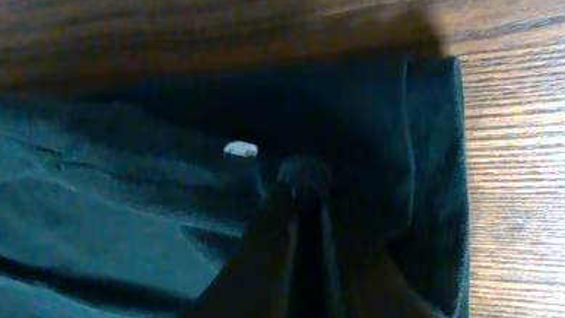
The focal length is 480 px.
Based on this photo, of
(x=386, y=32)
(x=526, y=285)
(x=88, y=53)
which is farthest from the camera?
(x=88, y=53)

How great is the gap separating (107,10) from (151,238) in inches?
3.51

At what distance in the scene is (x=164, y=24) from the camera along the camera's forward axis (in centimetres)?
14.2

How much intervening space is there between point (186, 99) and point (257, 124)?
2.6cm

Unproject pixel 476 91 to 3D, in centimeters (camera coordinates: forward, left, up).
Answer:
(11.4, -4.8, 1.7)

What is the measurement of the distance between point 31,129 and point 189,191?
0.064 meters

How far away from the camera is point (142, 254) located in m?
0.200

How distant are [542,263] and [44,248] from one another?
0.680 ft

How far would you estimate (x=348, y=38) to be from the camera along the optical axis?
12.1cm

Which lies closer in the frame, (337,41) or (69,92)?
(337,41)

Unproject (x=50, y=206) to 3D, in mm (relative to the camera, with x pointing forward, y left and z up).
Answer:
(209, 99, -20)

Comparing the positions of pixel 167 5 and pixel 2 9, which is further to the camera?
pixel 2 9

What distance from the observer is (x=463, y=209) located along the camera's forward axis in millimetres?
125

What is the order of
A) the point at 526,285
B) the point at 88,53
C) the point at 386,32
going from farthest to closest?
the point at 88,53 > the point at 526,285 > the point at 386,32

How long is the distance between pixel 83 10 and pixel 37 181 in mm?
85

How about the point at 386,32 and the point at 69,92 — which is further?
the point at 69,92

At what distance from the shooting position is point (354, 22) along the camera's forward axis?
0.118 metres

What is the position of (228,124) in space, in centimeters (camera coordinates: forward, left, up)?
(14.4, 1.6, 1.1)

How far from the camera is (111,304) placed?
0.223 metres

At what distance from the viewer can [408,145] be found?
121 millimetres

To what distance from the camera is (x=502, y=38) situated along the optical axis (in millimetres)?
106

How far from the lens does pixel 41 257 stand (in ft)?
0.765

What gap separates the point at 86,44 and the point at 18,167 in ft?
0.228
